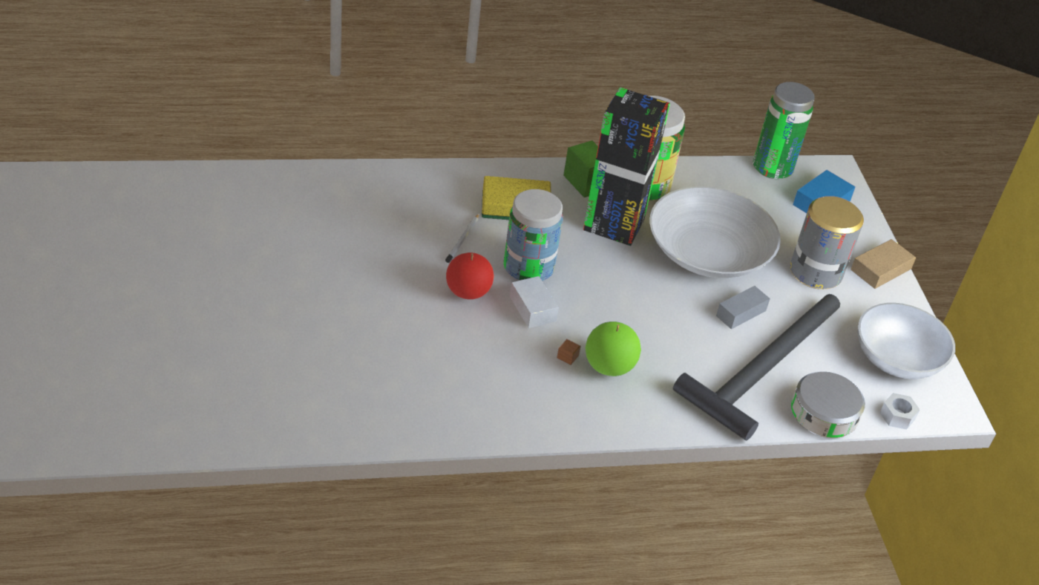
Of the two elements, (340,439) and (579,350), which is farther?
(579,350)

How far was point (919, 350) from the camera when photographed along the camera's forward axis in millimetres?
1742

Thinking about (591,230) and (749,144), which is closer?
(591,230)

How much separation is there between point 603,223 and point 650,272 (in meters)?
0.096

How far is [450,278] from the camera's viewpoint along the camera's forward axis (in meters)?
1.701

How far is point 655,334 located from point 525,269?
0.190 m

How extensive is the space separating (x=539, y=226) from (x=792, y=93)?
1.532 feet

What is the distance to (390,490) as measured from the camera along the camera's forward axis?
8.534 ft

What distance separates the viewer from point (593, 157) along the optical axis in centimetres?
188.7

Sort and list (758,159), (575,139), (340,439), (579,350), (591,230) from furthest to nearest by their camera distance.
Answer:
1. (575,139)
2. (758,159)
3. (591,230)
4. (579,350)
5. (340,439)

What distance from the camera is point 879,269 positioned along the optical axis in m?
1.819

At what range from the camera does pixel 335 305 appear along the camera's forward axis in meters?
1.696

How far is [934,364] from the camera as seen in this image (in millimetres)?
1714

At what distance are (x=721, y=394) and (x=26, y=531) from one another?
1454mm

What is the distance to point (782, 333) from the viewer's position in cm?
171.4

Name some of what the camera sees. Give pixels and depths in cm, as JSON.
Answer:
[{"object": "cube", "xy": [568, 352], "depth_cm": 165.1}]

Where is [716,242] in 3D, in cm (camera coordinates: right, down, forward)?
(27.5, -7.0, 185.7)

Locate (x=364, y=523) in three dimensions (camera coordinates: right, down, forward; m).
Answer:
(-0.296, 0.441, 2.538)
